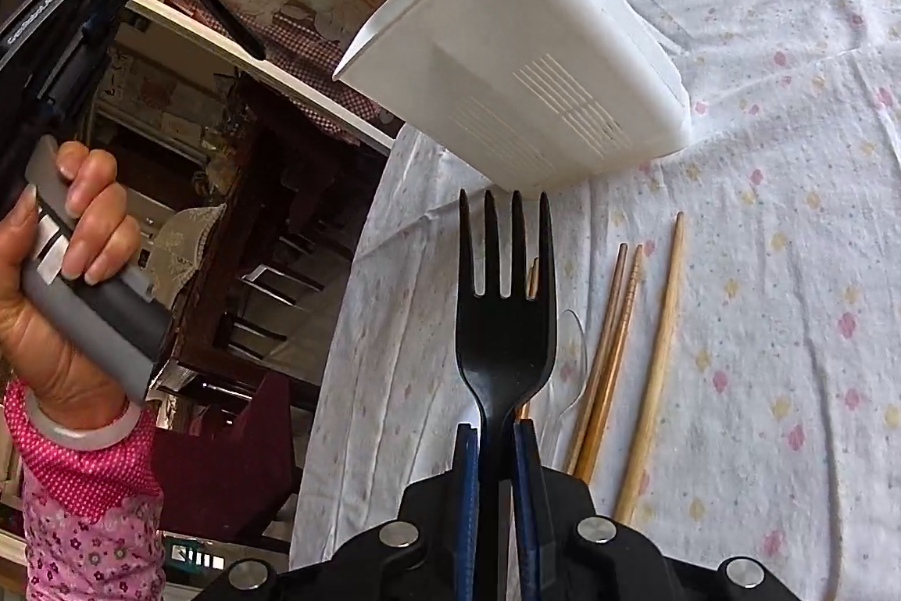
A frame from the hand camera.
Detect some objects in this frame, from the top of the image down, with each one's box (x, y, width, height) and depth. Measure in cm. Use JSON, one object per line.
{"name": "dark wooden chair", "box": [171, 78, 213, 332], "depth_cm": 256.1}
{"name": "clear plastic spoon", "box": [538, 309, 50, 158], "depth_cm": 24.7}

